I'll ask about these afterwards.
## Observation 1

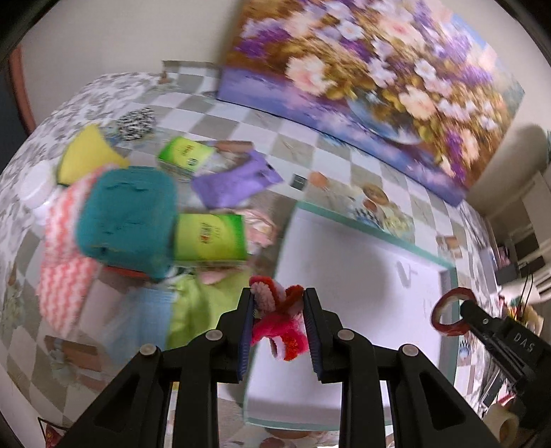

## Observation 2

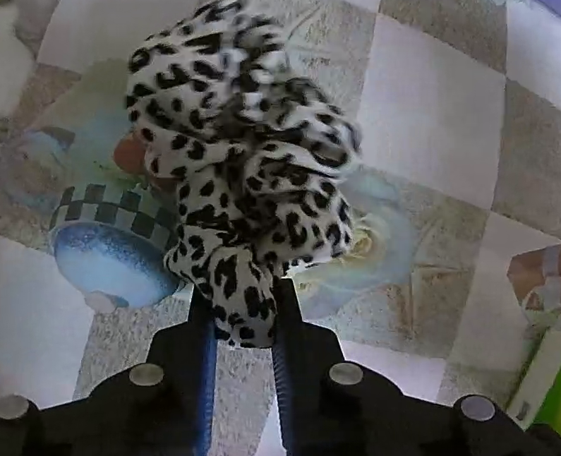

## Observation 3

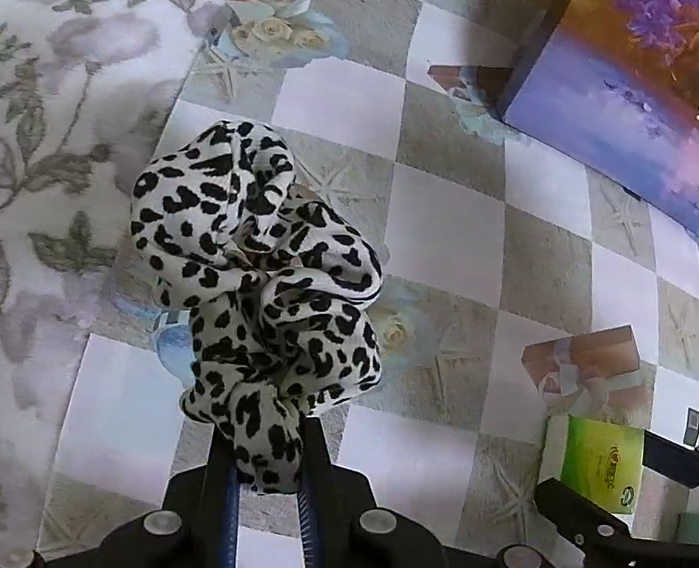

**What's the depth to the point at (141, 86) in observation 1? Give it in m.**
0.361

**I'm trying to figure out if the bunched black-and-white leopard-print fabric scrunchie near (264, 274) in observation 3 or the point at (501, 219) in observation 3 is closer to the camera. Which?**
bunched black-and-white leopard-print fabric scrunchie near (264, 274) in observation 3

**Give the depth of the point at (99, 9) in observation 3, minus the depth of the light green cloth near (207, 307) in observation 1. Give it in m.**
0.058

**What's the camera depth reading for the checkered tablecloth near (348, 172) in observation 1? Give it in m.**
0.339

